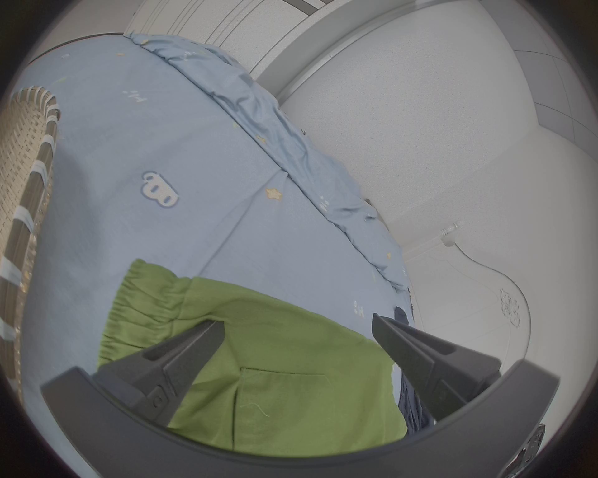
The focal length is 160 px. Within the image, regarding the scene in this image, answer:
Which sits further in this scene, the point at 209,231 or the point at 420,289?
the point at 420,289

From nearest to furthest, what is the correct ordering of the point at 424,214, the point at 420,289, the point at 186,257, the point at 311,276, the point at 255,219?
the point at 186,257, the point at 255,219, the point at 311,276, the point at 420,289, the point at 424,214

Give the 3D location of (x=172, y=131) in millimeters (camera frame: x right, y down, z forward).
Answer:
(-191, -163, 177)

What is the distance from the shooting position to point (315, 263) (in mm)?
293

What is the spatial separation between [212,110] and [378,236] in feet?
2.131

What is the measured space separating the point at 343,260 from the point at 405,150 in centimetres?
135.9

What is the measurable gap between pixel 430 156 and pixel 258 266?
1.697 m

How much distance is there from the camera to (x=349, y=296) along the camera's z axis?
0.330 metres

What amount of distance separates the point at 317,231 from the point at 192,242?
0.856ft

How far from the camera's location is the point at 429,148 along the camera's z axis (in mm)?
1046

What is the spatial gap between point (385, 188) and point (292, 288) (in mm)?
1518

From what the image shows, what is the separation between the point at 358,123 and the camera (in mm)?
1074

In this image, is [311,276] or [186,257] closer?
[186,257]

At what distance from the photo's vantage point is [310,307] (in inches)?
9.08

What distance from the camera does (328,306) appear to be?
0.858 feet

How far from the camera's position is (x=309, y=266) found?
0.276 meters

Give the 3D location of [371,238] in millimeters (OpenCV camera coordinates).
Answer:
(253, -4, 535)

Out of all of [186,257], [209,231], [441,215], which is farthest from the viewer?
[441,215]

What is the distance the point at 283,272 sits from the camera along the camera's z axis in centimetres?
22.5

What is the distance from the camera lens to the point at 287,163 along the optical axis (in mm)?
384

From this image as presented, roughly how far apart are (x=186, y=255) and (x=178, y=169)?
0.117 metres

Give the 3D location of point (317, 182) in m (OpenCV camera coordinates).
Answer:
(0.051, -0.153, 0.423)

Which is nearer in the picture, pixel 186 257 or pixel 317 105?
pixel 186 257
